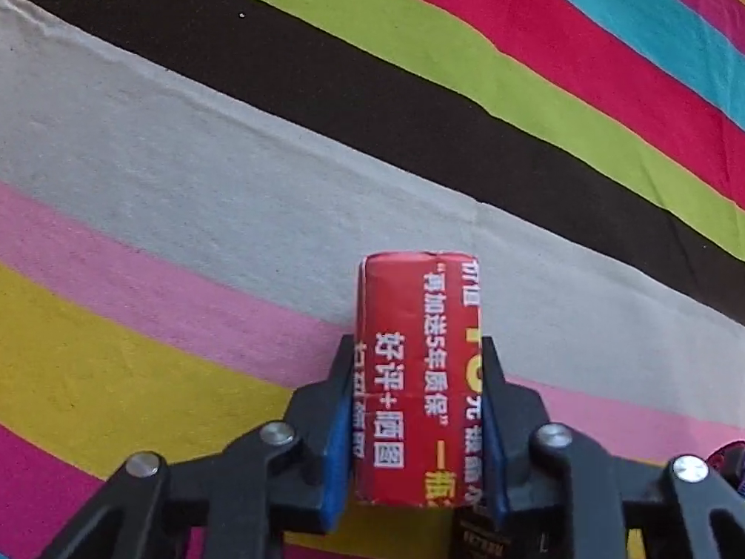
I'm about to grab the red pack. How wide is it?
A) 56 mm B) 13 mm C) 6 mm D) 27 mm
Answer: D
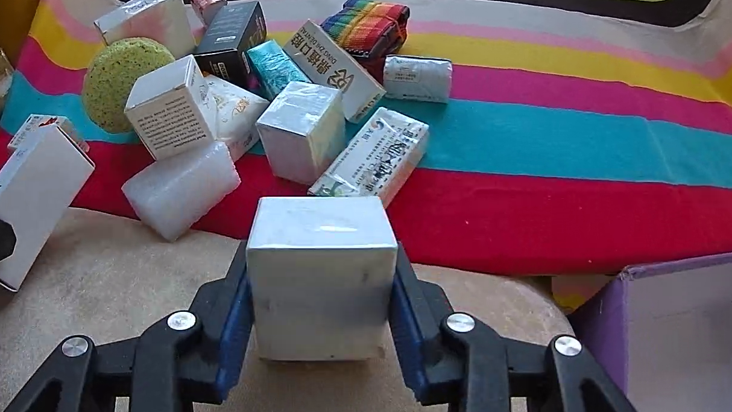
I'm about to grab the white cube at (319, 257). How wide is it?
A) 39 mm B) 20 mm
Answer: A
